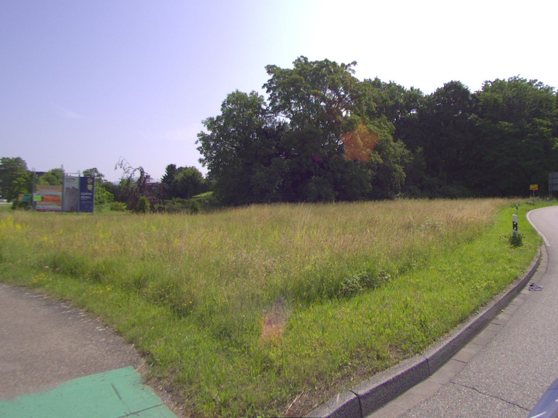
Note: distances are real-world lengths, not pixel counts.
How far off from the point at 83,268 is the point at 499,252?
995 cm

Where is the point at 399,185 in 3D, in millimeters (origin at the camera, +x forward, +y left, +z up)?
(51780, -18321, 3501)

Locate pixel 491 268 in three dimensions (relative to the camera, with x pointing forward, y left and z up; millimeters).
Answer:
(7026, -4397, -1191)

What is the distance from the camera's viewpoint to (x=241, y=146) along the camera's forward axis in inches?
1785

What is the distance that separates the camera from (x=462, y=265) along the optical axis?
24.3 ft

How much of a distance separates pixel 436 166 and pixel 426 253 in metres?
70.9

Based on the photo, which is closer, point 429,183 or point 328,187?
point 328,187

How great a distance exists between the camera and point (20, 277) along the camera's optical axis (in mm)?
6632

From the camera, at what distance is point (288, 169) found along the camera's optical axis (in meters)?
41.9

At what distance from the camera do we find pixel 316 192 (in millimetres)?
40178

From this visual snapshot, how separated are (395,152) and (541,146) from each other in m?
25.3

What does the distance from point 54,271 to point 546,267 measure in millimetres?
10906

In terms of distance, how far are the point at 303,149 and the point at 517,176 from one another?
41762mm

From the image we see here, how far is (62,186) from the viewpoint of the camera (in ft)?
121

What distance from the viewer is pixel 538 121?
57288mm

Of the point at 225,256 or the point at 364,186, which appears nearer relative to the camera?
the point at 225,256

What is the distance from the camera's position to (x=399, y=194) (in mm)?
52233

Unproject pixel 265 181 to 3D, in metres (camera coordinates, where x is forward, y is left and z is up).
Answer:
(40.81, 1.55, 3.15)

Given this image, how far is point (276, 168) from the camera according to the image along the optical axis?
41859mm

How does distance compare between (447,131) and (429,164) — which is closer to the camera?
(447,131)

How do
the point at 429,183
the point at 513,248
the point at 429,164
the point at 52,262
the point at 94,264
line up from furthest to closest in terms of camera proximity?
the point at 429,164
the point at 429,183
the point at 513,248
the point at 52,262
the point at 94,264

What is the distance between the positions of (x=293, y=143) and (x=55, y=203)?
2614 cm

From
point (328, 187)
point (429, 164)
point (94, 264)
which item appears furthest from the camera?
point (429, 164)
